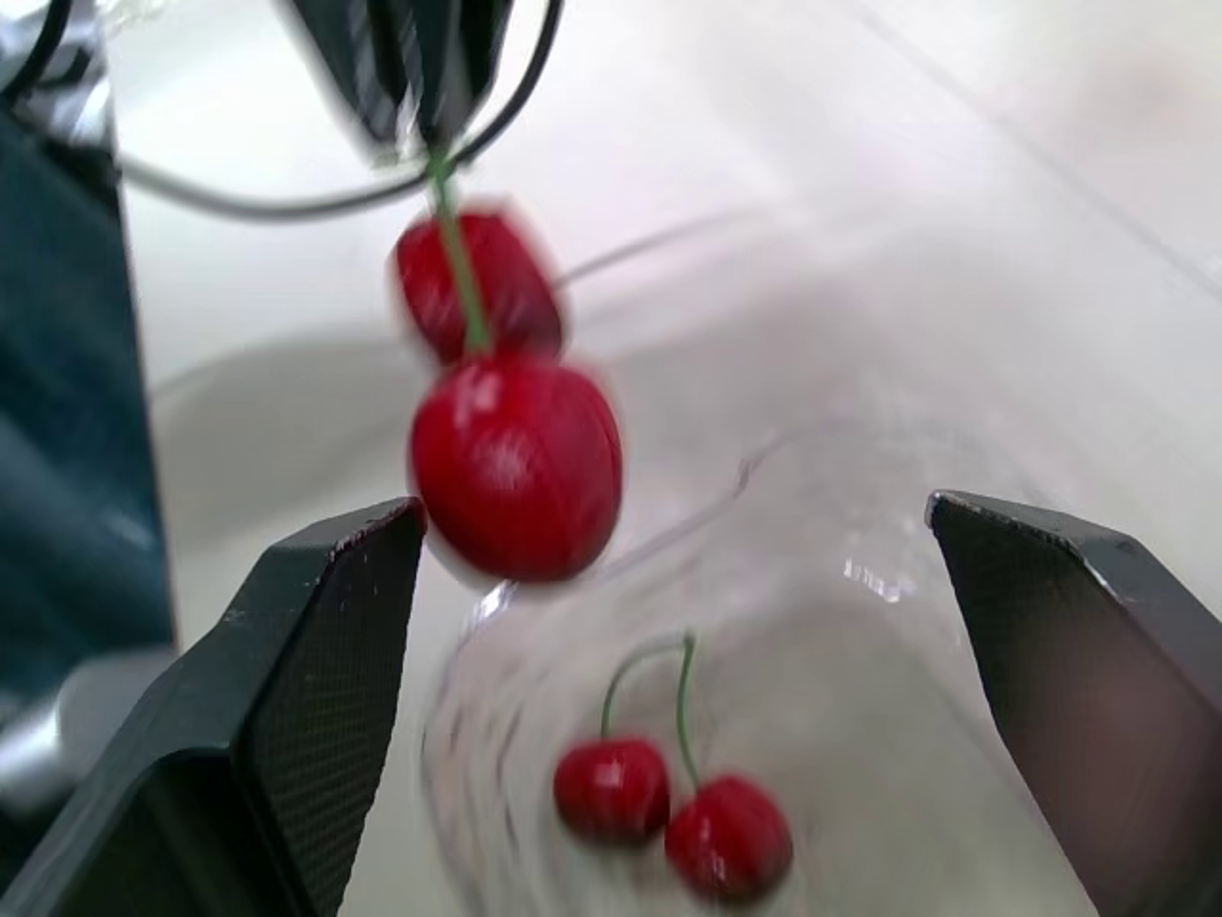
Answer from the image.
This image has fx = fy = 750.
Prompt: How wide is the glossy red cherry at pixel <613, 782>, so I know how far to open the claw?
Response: Around 1.2 in across.

